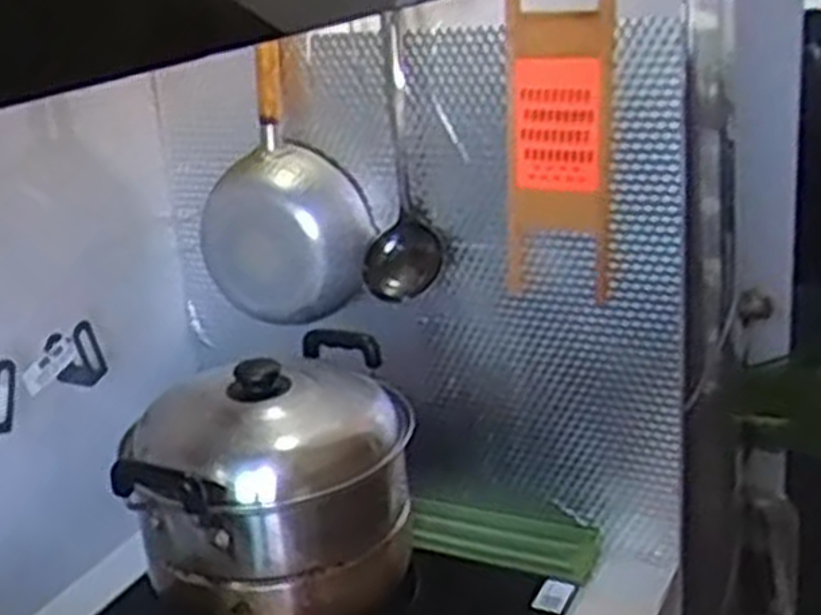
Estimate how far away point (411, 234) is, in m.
1.006
